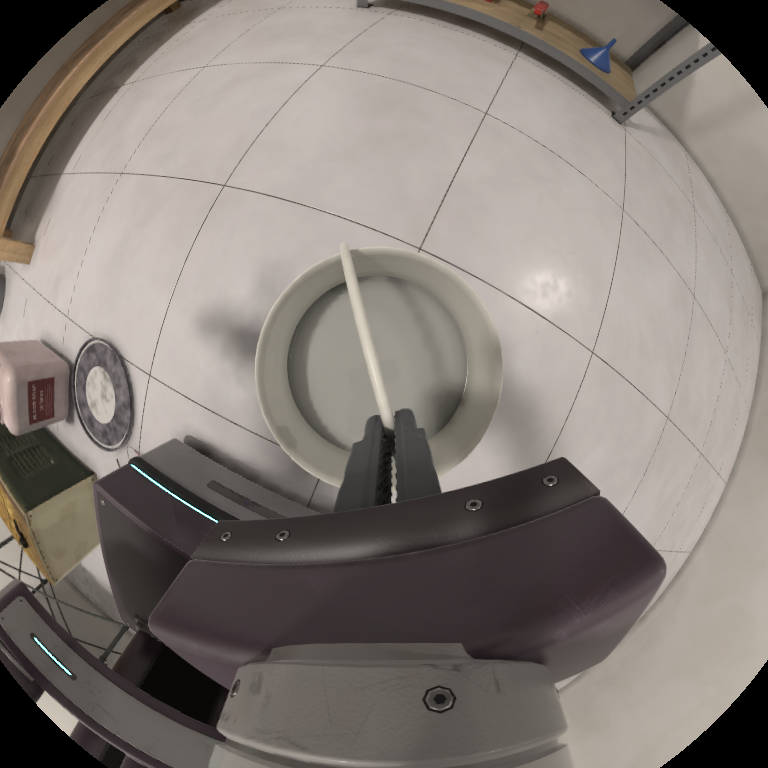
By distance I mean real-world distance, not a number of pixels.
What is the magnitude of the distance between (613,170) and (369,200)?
659mm

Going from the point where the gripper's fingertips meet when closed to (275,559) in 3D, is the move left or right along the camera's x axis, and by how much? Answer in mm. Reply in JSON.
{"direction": "left", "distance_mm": 33}

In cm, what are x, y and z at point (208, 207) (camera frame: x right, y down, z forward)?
(-33.4, -33.6, 39.8)

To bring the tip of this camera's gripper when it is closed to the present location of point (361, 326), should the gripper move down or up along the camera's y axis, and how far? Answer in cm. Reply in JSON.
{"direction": "up", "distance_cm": 6.2}

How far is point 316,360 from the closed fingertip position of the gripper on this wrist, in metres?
0.20

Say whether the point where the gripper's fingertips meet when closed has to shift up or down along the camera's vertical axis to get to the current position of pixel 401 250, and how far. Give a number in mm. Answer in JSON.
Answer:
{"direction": "up", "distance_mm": 156}

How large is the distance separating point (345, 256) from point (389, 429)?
0.12 metres

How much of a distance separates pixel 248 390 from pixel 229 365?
0.06 metres

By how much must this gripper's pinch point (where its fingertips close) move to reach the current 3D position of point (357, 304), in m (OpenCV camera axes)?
(-0.022, -0.076, -0.021)

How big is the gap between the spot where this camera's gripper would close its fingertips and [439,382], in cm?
18.8

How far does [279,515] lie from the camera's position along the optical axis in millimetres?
389

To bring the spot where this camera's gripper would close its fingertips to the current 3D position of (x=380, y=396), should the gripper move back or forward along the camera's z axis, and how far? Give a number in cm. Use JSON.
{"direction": "back", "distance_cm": 2.5}

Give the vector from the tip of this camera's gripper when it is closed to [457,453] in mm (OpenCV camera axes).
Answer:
(73, 46, 110)

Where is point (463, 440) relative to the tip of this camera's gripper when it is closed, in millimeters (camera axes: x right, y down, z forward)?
(82, 33, 119)

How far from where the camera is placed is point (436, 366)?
1.164ft

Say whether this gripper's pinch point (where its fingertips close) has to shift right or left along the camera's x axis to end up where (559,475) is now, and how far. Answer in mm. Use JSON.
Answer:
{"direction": "right", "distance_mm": 39}

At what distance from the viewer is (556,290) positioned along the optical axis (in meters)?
0.45

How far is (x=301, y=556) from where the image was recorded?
0.06m

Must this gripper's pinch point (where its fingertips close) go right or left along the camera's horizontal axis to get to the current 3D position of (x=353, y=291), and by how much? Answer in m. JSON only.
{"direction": "left", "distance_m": 0.024}

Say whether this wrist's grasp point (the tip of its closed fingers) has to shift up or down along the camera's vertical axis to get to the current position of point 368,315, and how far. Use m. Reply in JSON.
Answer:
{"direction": "up", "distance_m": 0.113}
